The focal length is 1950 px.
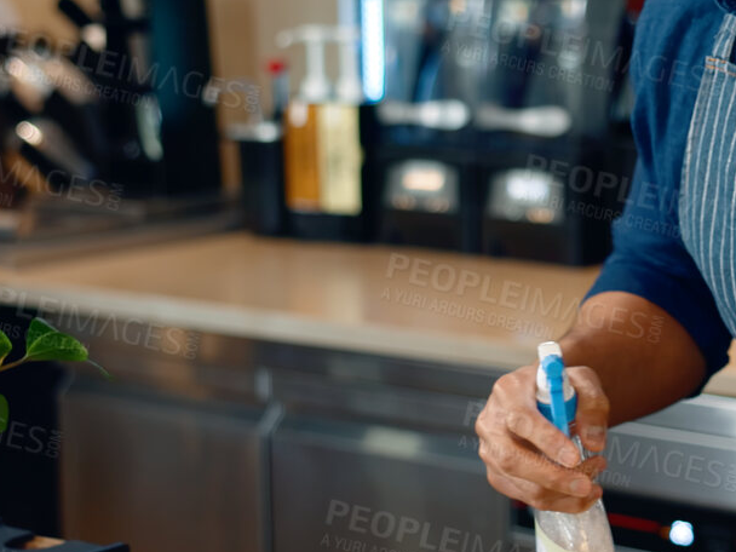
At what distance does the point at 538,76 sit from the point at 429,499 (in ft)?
2.45

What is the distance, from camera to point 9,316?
3.16 metres

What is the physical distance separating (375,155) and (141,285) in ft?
1.52

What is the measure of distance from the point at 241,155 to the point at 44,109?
0.37 m

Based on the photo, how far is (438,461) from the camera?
8.91ft

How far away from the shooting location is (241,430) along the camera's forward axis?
2.94 m

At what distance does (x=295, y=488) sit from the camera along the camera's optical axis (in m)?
2.89

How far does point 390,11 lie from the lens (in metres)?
3.42

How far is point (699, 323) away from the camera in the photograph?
1773 mm

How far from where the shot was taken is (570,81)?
120 inches

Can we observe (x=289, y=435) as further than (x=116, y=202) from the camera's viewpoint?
No

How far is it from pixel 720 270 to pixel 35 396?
179 cm

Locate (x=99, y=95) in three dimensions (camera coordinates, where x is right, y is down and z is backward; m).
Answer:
(-0.48, -0.33, -3.63)

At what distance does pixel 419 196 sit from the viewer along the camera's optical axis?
10.6 feet

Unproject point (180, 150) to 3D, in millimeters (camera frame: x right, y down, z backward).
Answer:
(-335, -229, -3640)

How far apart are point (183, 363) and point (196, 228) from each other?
595 mm

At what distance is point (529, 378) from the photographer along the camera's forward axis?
1432 mm

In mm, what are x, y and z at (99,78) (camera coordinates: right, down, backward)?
(-480, -360, -3652)

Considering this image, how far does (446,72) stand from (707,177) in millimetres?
1626
